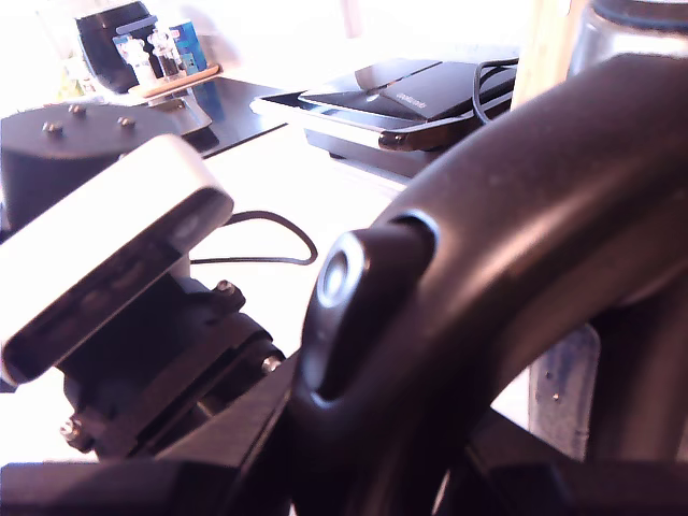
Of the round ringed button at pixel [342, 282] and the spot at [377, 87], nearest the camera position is the round ringed button at pixel [342, 282].
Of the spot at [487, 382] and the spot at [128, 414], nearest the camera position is the spot at [487, 382].
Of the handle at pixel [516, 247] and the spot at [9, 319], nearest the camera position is the handle at pixel [516, 247].
